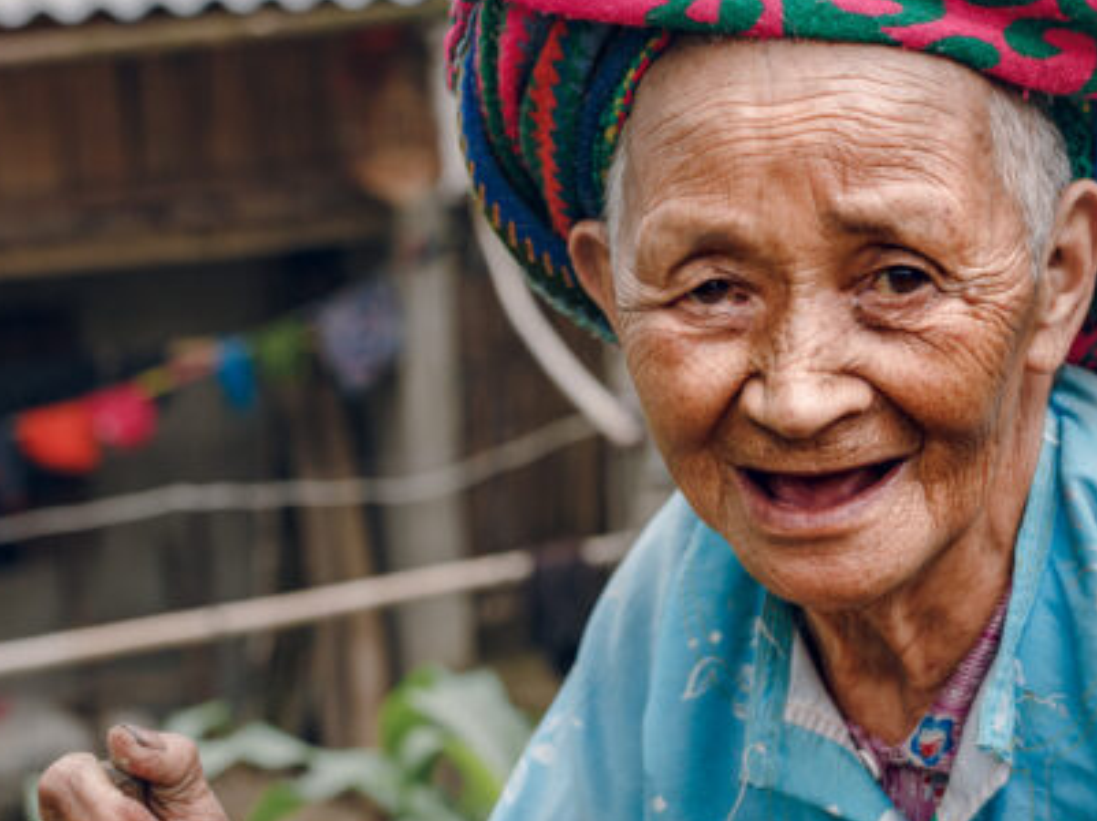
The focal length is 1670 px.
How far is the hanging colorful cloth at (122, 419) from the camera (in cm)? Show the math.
Opposite edges: (89, 413), (158, 413)
Real span ≈ 26.4 cm
Span in the image = 158 - 89 = 69 px
Distance = focal length · real span / span in the image = 1670 · 26.4 / 69 = 639.0 cm
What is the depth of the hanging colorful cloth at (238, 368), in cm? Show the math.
Opposite edges: (230, 336), (240, 410)
Real span ≈ 28.9 cm
Span in the image = √((240 - 230)² + (410 - 336)²) = 75 px
Distance = focal length · real span / span in the image = 1670 · 28.9 / 75 = 643.5 cm
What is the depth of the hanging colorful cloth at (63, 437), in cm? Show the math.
Opposite edges: (14, 437), (96, 437)
Real span ≈ 31.4 cm
Span in the image = 96 - 14 = 82 px
Distance = focal length · real span / span in the image = 1670 · 31.4 / 82 = 639.5 cm
